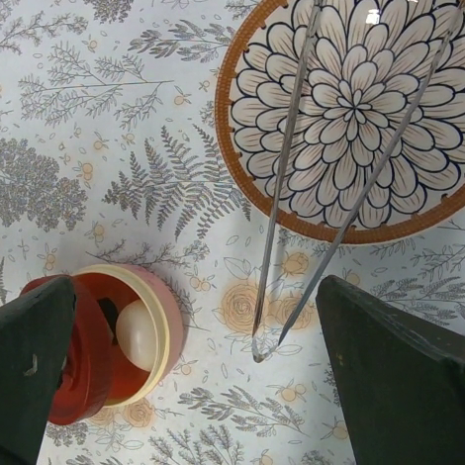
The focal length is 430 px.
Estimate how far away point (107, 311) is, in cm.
35.4
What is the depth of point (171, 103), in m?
0.379
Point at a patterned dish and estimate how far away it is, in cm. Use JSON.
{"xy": [384, 29], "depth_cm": 31.4}
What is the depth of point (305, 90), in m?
0.333
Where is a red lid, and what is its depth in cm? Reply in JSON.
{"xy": [81, 395], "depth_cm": 29.4}
